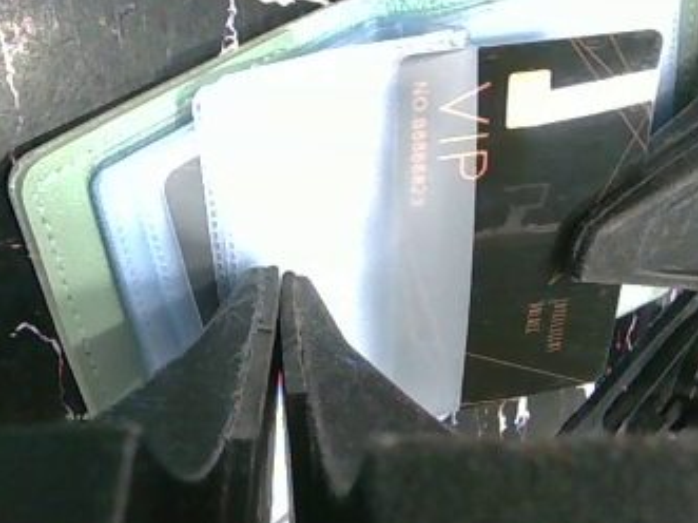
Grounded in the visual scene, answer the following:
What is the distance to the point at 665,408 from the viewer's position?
17.74 inches

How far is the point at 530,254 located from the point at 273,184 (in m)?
0.059

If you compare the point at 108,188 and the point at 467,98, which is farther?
the point at 467,98

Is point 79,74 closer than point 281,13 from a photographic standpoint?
Yes

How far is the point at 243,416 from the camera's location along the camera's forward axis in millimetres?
83

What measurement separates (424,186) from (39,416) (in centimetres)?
7.9

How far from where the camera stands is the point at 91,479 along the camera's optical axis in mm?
33

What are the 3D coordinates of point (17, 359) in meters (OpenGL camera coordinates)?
(-0.052, -0.015, -0.128)

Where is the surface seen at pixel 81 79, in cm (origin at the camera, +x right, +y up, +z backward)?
(-4.0, 2.7, -11.8)

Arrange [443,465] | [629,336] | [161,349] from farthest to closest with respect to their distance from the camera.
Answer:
1. [629,336]
2. [161,349]
3. [443,465]

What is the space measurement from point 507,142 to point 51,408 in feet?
0.306

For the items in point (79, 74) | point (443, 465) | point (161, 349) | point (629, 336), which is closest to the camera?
point (443, 465)

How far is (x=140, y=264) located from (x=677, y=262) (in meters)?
0.113

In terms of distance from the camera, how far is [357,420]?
0.082 m

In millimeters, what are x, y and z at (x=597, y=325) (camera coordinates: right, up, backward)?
(53, -14, -184)

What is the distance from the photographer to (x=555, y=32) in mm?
154

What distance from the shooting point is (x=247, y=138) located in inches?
5.32

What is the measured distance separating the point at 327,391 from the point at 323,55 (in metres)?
0.067

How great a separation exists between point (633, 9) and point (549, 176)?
0.126 ft

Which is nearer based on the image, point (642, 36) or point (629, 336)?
point (642, 36)

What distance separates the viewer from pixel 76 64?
11.7 cm

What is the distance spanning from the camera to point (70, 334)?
0.131 meters

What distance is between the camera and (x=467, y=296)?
17.1cm
